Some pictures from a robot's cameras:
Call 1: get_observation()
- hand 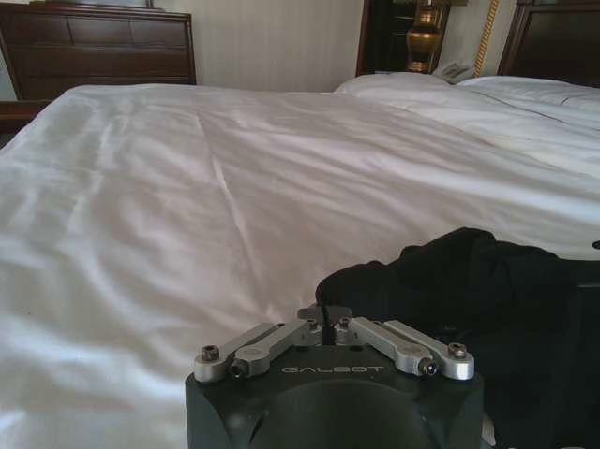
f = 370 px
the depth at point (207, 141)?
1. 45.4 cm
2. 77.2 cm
2
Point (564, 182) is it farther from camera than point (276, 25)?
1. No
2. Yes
1
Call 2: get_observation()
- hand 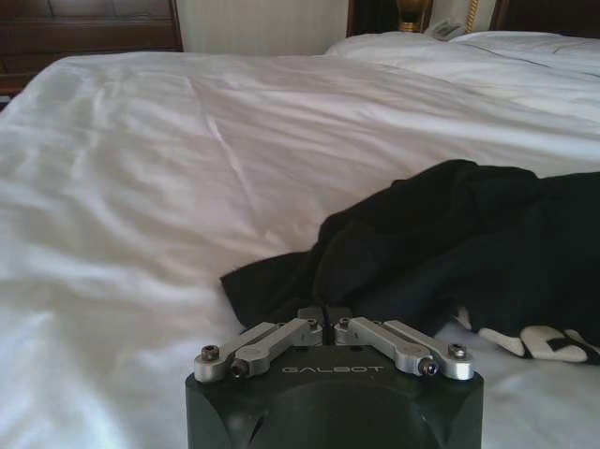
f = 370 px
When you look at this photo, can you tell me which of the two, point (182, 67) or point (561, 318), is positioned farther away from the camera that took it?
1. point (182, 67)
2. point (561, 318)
1
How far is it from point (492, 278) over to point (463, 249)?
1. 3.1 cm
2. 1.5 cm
1
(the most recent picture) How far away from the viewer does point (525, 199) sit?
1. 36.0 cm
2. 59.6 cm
1
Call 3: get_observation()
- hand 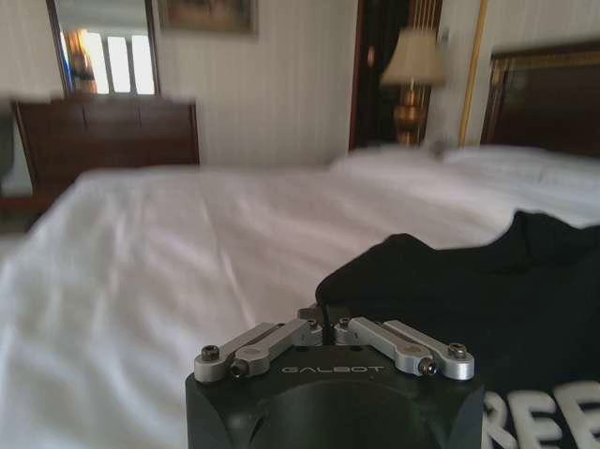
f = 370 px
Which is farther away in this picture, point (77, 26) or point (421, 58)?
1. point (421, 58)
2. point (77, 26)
2
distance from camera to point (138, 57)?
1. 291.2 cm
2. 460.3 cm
1
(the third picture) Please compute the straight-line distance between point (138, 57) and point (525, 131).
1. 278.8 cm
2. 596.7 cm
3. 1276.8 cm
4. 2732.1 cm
1
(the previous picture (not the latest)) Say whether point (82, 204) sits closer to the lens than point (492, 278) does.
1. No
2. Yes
1
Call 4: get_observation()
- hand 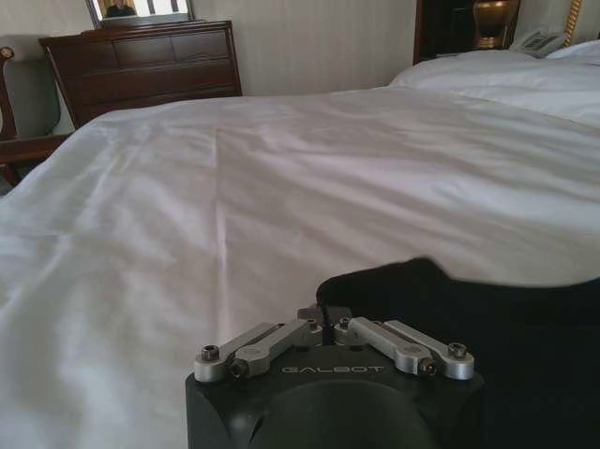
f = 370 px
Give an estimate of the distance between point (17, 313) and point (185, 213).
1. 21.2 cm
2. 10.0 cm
1
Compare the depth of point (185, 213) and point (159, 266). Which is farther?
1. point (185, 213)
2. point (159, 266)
1
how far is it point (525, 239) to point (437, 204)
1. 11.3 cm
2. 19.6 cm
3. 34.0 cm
1
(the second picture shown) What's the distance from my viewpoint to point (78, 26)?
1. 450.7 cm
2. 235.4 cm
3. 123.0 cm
2
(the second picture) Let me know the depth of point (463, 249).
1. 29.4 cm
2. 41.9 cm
1
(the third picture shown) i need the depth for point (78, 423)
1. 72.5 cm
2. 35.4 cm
2
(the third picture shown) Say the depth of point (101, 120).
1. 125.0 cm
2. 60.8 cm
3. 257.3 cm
3
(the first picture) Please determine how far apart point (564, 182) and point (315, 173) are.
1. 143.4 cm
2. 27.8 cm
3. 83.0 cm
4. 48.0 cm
4
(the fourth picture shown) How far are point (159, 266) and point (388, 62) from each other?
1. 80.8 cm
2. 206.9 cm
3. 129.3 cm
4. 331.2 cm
4
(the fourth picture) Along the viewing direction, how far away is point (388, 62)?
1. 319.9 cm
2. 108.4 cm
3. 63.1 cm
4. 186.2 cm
1
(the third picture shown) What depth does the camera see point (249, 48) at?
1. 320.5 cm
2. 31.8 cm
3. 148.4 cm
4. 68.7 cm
1
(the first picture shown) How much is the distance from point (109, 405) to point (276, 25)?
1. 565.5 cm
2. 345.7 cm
2
